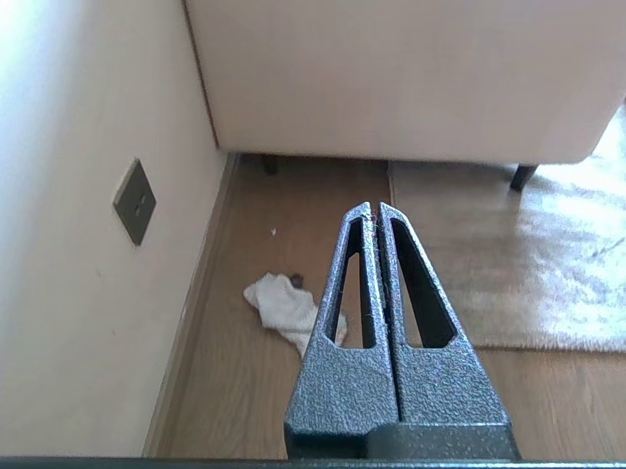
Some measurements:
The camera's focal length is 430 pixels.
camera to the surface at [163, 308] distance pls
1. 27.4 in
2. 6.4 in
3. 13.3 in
1
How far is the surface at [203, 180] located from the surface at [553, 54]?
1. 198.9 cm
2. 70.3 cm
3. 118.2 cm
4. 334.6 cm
2
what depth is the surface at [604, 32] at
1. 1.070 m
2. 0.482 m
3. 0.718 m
3
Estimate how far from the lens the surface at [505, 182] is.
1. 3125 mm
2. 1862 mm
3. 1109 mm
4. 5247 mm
3
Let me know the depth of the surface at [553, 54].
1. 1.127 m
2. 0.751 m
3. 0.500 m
2
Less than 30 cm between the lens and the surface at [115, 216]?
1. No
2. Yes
1
